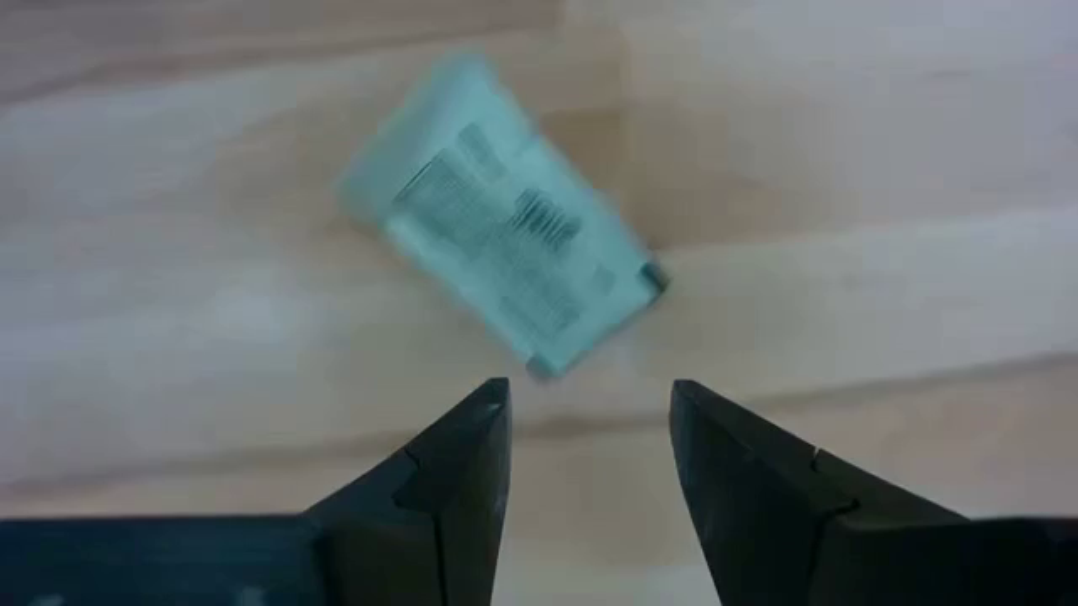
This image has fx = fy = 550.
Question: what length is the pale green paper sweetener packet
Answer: ~6 cm

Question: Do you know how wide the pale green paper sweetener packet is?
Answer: ~4 cm

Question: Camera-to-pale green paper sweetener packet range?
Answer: ~11 cm

